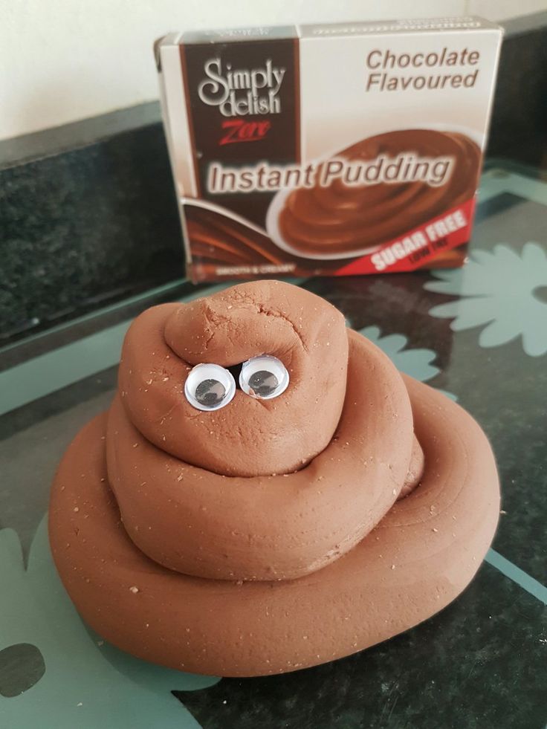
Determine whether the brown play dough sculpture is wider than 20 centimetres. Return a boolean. false
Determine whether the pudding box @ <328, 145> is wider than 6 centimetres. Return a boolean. true
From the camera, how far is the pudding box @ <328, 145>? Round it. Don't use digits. thirty-four centimetres
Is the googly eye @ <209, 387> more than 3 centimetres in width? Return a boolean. false
